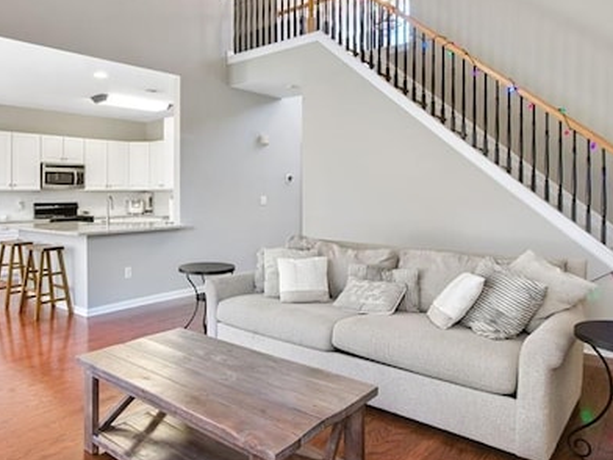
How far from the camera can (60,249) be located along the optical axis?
478 centimetres

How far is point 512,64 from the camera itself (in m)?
5.42

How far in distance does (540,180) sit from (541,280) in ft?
7.37

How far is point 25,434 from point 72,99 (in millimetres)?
5394

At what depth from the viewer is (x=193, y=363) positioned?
90.5 inches

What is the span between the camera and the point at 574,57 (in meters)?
5.06

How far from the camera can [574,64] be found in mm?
5072

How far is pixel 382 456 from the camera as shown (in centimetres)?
249

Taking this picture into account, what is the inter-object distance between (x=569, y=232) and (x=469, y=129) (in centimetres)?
176

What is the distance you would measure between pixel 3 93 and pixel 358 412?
6.34m

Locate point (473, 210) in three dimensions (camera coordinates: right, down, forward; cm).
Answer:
(142, -18, 439)

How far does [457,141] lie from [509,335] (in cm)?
212

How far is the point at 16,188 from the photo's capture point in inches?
261

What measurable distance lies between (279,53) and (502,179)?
9.34 feet

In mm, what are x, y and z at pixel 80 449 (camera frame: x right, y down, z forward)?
(-1127, 1090, 2325)

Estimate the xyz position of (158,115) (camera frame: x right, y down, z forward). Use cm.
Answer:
(-264, -205, 815)

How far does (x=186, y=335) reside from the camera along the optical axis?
2.72 metres

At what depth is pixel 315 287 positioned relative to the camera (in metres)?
3.55

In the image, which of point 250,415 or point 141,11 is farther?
point 141,11

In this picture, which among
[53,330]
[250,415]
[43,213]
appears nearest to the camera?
[250,415]

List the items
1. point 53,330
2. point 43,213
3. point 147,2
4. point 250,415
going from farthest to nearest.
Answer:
point 43,213
point 147,2
point 53,330
point 250,415

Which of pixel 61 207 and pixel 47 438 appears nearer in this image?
pixel 47 438

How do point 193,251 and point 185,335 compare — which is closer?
point 185,335
